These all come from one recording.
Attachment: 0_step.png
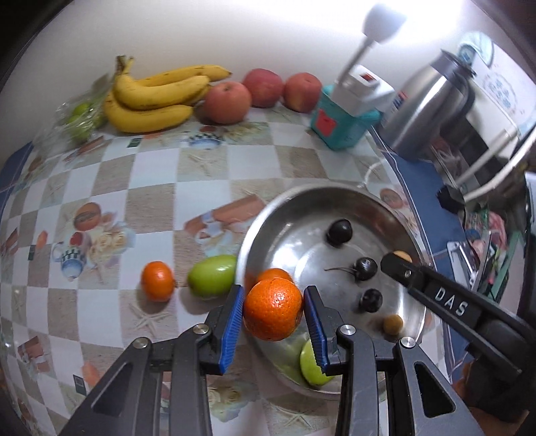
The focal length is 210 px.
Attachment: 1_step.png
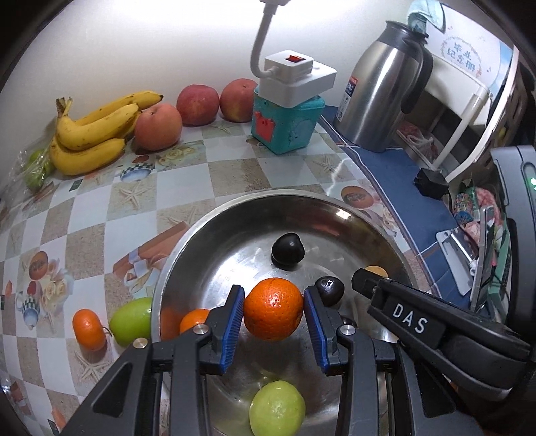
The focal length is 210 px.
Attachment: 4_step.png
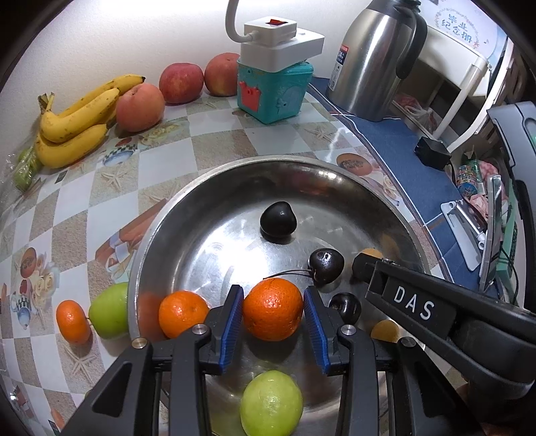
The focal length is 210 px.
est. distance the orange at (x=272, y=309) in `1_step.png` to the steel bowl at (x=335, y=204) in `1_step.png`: 5.2 inches.
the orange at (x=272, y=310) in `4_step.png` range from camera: 4.1 inches.
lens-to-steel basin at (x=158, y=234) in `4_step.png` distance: 5.0 inches.
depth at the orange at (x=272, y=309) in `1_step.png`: 4.2 inches.
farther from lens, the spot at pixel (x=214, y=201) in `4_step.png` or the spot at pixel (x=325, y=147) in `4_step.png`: The spot at pixel (x=325, y=147) in `4_step.png`.
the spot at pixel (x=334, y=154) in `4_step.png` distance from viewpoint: 9.1 inches.
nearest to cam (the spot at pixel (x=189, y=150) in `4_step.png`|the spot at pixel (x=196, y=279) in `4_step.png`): The spot at pixel (x=196, y=279) in `4_step.png`.
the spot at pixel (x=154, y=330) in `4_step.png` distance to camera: 4.3 inches.
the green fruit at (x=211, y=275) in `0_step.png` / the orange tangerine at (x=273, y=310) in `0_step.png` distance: 3.1 inches.
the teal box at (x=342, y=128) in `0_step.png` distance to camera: 10.2 inches.
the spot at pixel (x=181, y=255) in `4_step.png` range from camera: 5.7 inches.
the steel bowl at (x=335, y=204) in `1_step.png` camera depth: 7.8 inches.
